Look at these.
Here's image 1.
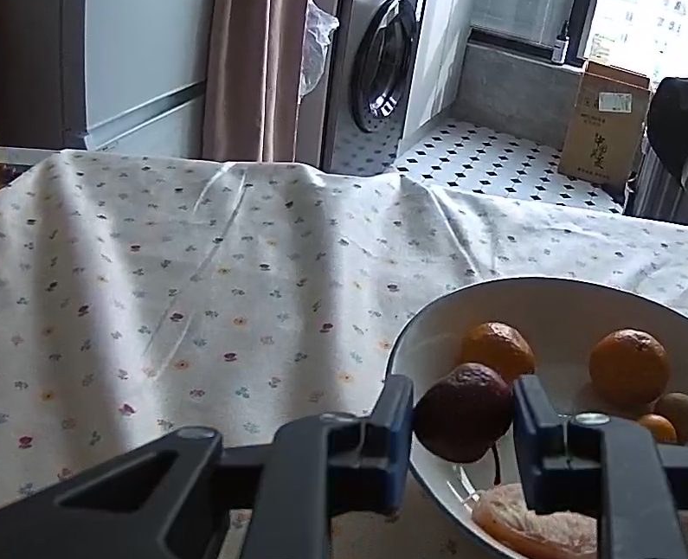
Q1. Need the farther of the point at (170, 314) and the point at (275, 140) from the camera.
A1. point at (275, 140)

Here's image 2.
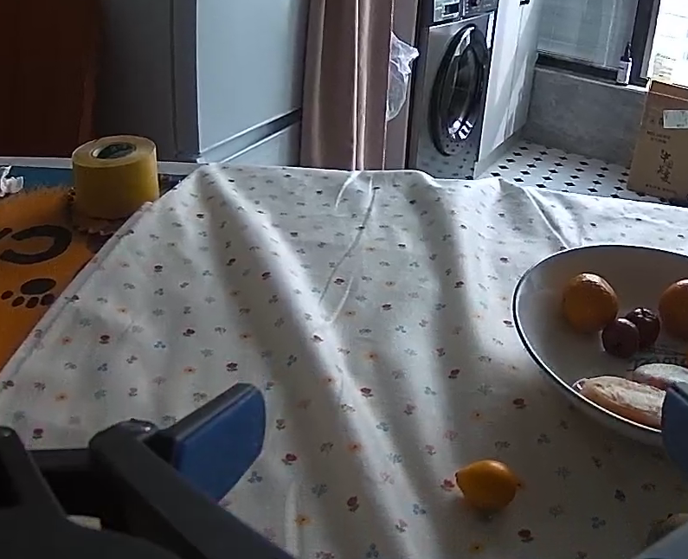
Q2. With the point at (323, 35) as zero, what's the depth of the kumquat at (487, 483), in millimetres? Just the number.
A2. -991

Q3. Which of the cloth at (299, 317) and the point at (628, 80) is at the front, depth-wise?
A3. cloth at (299, 317)

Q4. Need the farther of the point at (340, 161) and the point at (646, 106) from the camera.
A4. point at (646, 106)

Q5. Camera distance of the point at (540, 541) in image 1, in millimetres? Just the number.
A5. 218

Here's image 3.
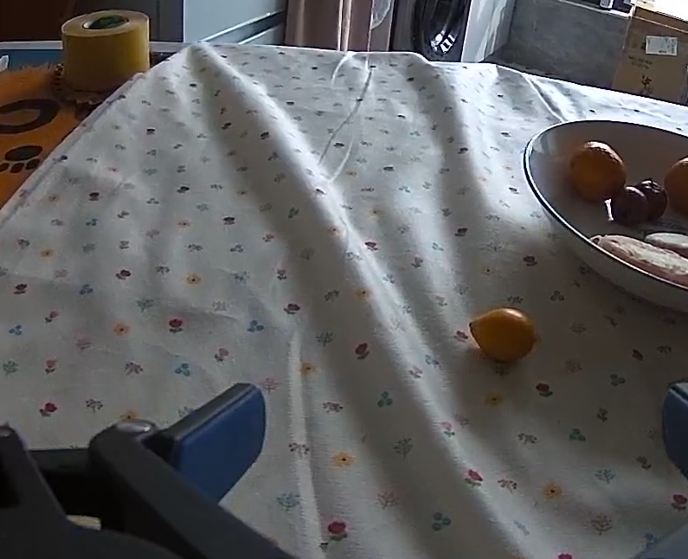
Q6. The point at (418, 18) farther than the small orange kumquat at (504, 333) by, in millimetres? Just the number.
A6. 1535

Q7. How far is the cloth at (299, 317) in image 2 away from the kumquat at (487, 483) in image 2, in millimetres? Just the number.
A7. 169

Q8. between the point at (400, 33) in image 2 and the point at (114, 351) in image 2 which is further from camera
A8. point at (400, 33) in image 2

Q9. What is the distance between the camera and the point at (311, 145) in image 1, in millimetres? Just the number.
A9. 1711

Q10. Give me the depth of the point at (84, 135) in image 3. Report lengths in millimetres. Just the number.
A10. 416

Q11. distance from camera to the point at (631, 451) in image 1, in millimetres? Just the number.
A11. 85

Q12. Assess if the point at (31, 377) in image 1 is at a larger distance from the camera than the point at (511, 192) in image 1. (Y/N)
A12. N.

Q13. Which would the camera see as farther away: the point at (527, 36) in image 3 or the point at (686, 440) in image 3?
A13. point at (527, 36) in image 3

